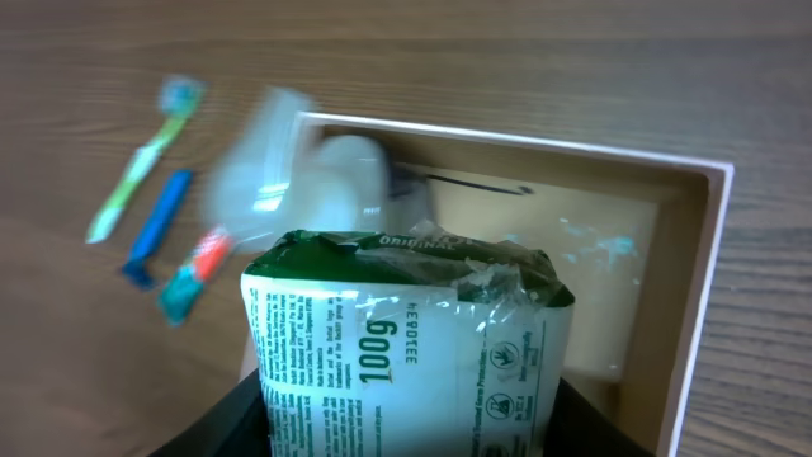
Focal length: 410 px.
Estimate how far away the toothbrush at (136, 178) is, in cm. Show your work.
Physical size ~ 17.7 cm
Edges: (106, 238), (188, 79)
Apparent size = sqrt((188 - 106)**2 + (238 - 79)**2) = 179 px
Depth = focal length * physical size / apparent size = 410 * 17.7 / 179 = 40.5 cm
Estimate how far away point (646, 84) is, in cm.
25.1
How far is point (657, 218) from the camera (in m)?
0.242
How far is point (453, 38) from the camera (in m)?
0.298
